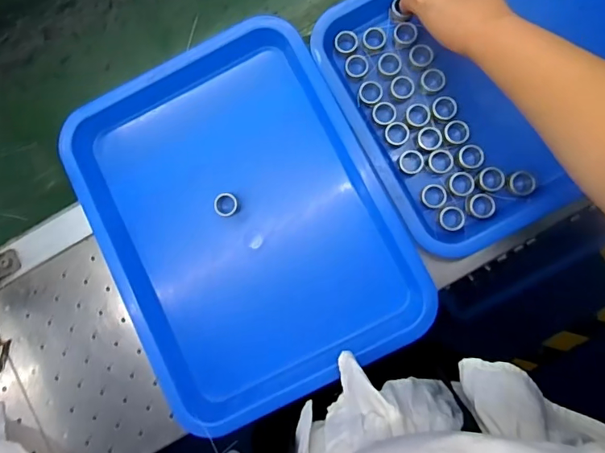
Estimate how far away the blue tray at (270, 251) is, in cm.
50.9
